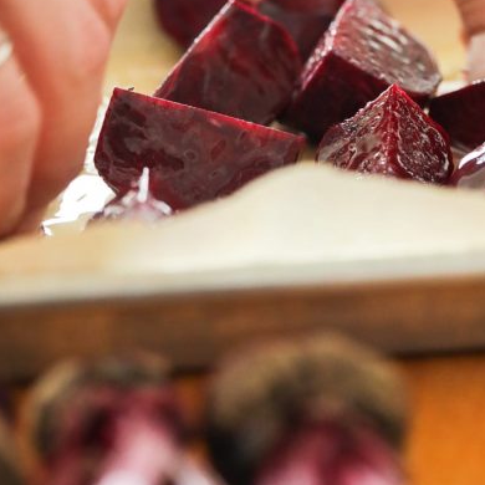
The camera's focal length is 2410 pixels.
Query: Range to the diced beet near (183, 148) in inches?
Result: 21.8 in.
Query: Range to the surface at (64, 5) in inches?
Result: 19.5 in.
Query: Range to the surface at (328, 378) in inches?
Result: 16.2 in.
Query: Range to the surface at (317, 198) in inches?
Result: 18.9 in.
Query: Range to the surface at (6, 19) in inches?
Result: 19.5 in.
